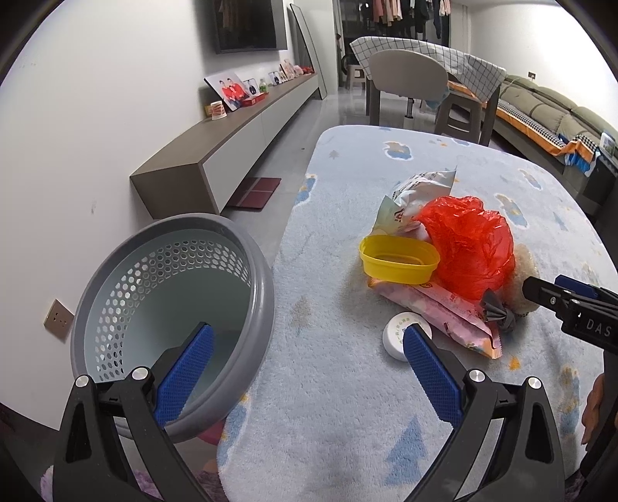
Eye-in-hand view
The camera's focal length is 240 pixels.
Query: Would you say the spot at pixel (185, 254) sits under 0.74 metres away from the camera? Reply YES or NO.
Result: YES.
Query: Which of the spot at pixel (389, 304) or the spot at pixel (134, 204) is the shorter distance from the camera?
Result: The spot at pixel (389, 304).
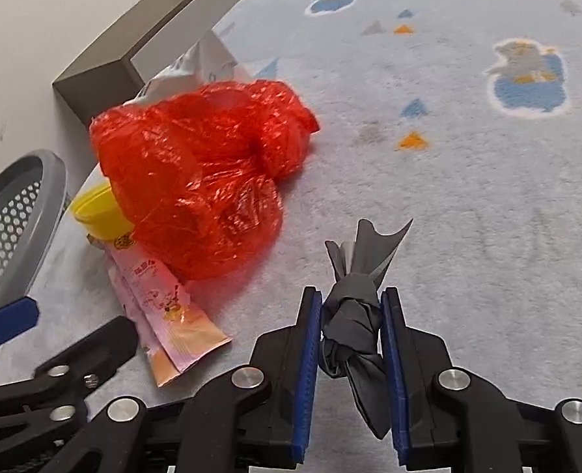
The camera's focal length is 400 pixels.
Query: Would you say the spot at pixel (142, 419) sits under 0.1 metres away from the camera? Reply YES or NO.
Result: YES.
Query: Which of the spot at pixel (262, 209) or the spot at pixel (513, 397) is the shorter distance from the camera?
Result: The spot at pixel (513, 397).
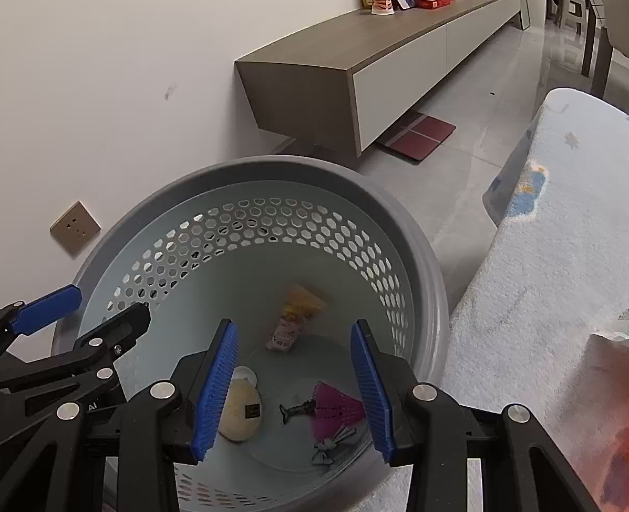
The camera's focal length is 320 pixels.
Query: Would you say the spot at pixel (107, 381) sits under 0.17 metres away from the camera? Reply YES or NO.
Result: YES.
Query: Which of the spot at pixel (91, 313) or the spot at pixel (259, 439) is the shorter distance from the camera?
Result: The spot at pixel (91, 313).
